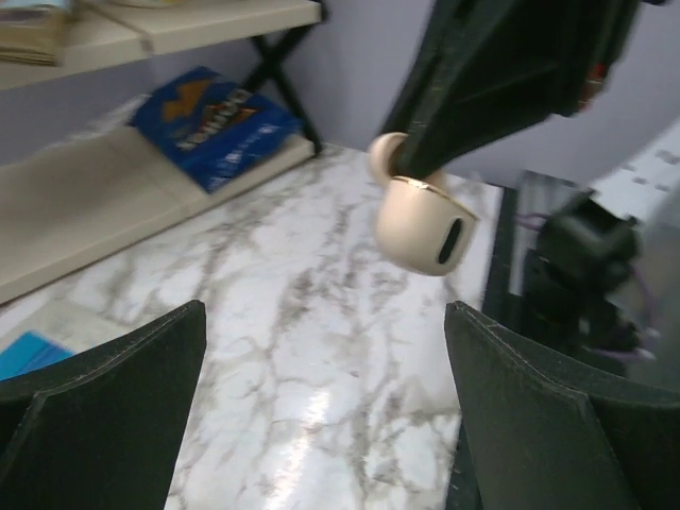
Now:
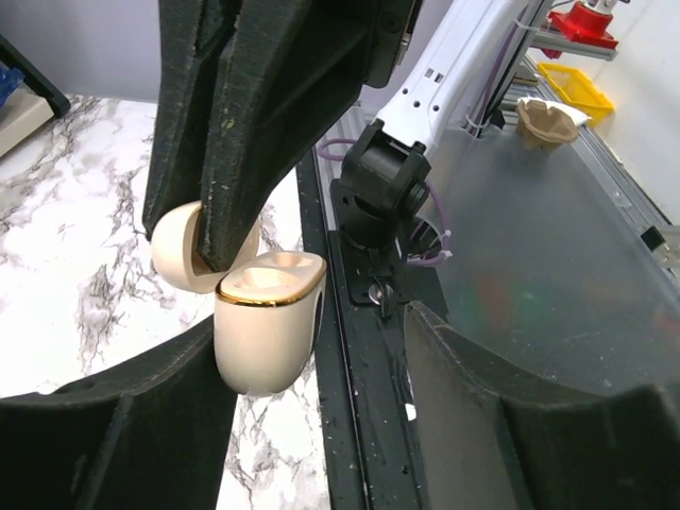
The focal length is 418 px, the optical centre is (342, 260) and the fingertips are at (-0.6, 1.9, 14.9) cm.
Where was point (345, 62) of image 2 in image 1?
[533, 85]
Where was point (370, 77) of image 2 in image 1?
[561, 110]
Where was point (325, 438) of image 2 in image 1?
[450, 485]
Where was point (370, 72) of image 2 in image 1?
[562, 107]
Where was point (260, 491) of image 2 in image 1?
[375, 499]
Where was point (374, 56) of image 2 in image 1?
[567, 95]
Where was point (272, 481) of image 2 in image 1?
[387, 496]
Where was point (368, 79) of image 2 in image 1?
[559, 111]
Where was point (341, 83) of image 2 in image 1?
[529, 103]
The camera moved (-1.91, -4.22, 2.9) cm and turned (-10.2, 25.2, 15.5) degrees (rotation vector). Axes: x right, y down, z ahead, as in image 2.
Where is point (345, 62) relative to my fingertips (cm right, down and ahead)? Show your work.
In image 1: (533, 85)
Lens distortion: small
Without the rotation = (533, 85) rotated by (10.2, -25.2, -15.5) degrees = (284, -16)
Parallax in y = -16 - 62 = -78 px
Pixels from centre = -16 - 260 = -276 px
Depth = (focal length * move down - pixels from centre * move ahead) / parallax = (418 * (-4.22) - (-276) * 2.9) / (-78) = (-1763.96 - (-800.4)) / (-78) = -963.56 / (-78) = 12.4 cm
Right of the camera = (x - centre x) * depth / focal length = (345 - 342) * 12.4 / 418 = 0.1 cm
Down from the camera = (y - centre y) * depth / focal length = (62 - 260) * 12.4 / 418 = -5.9 cm
Offset = (right, down, depth) - fingertips = (0.1, -5.9, 12.4) - (-0.6, 1.9, 14.9) = (0.7, -7.8, -2.5) cm
Between the fingers? no
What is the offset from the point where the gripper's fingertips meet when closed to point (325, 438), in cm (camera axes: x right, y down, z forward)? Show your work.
In image 1: (450, 485)
Lens distortion: small
Without the rotation = (450, 485) rotated by (10.2, -25.2, -15.5) degrees = (305, 381)
Parallax in y = 381 - 438 = -57 px
Pixels from centre = 381 - 260 = 121 px
Depth = (focal length * move down - pixels from centre * move ahead) / parallax = (418 * (-4.22) - 121 * 2.9) / (-57) = (-1763.96 - 350.9) / (-57) = -2114.86 / (-57) = 37.1 cm
Right of the camera = (x - centre x) * depth / focal length = (325 - 342) * 37.1 / 418 = -1.5 cm
Down from the camera = (y - centre y) * depth / focal length = (438 - 260) * 37.1 / 418 = 15.8 cm
Offset = (right, down, depth) - fingertips = (-1.5, 15.8, 37.1) - (-0.6, 1.9, 14.9) = (-0.9, 13.9, 22.2) cm
Between the fingers? no
